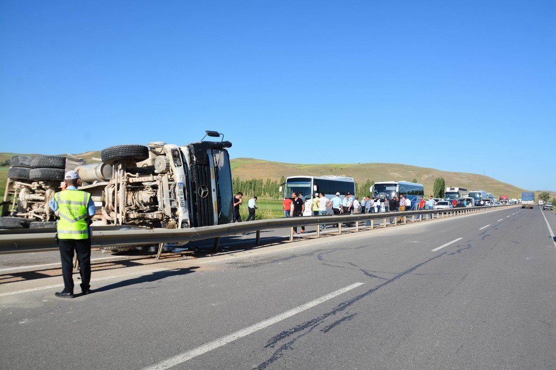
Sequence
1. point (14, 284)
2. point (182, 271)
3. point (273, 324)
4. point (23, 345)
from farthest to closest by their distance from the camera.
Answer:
point (182, 271) > point (14, 284) > point (273, 324) > point (23, 345)

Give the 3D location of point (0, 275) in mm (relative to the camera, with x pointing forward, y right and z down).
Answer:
(7551, -4746, 1544)

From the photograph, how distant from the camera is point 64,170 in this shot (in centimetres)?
1305

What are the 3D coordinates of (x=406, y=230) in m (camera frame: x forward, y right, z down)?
(20.86, 6.05, 2.14)

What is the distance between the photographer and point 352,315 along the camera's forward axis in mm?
5582

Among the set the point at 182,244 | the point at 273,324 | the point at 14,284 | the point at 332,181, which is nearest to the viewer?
the point at 273,324

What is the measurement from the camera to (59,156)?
515 inches

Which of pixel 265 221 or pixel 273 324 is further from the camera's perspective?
pixel 265 221

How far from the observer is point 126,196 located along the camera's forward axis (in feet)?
34.5

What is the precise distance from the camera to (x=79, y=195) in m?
6.18

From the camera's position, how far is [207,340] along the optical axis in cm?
448

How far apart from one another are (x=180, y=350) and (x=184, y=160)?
682 cm

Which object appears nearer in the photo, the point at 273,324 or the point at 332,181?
the point at 273,324

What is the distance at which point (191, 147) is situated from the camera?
421 inches

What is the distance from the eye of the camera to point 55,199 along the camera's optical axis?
610 cm

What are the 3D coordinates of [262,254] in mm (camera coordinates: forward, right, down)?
(10883, -390, 1718)

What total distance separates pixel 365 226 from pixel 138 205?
14953 millimetres

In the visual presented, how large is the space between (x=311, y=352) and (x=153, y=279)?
4.03 metres

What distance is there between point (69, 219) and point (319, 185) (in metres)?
25.7

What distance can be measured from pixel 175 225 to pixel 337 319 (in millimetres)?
5799

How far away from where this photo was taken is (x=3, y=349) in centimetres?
409

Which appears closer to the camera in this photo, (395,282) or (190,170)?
(395,282)

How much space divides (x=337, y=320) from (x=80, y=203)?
3832 millimetres
